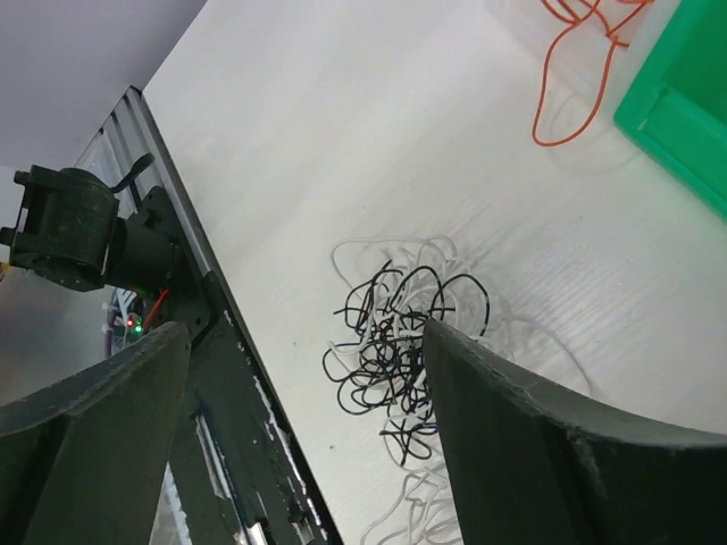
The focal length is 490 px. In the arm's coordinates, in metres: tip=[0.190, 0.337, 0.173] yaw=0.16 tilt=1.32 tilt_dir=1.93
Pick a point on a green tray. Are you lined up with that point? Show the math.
Green tray: at (702, 114)
Going straight down, the gripper lands at: (484, 388)
Gap right in the image: about 0.120 m
Gap up in the image: about 0.097 m
Image right, in the arm's axes = (cos(yaw), sin(yaw)) = (cos(0.16), sin(0.16)) = (0.987, 0.159)
Image up, in the arm's axes = (-sin(yaw), cos(yaw)) = (-0.159, 0.987)
Move = gap right * image right + gap up * image up = 0.120 * (0.987, 0.159) + 0.097 * (-0.159, 0.987) = (0.103, 0.115) m
Goal = tip + move = (0.190, 0.337) + (0.103, 0.115) = (0.293, 0.452) m
Length of the move = sqrt(0.103^2 + 0.115^2) = 0.154 m
Lined up (within 0.02 m)? 0.154 >= 0.02, so no
